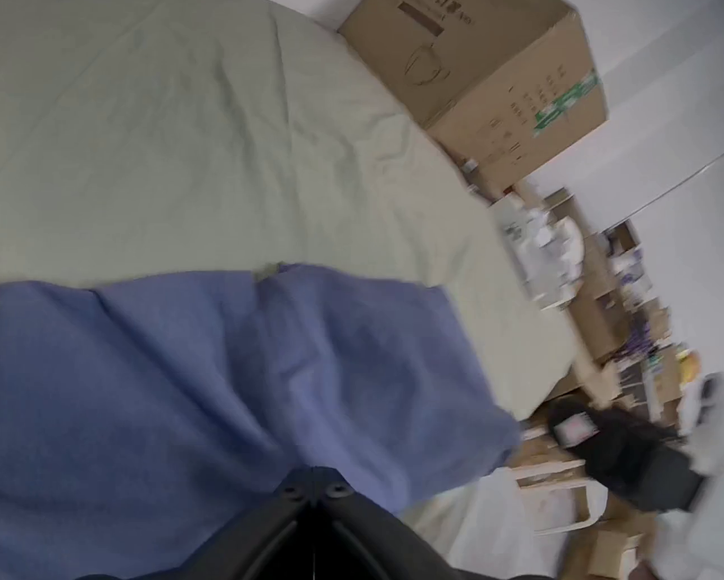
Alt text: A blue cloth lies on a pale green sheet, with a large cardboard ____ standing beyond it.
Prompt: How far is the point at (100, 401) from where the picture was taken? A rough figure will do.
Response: roughly 10 centimetres

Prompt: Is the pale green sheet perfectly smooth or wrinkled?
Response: The pale green sheet is wrinkled in places.

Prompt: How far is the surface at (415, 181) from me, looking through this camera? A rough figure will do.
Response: roughly 46 centimetres

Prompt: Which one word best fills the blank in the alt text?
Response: Box

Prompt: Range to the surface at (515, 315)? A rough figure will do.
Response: roughly 51 centimetres

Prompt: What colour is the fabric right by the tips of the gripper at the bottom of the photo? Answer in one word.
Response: Blue

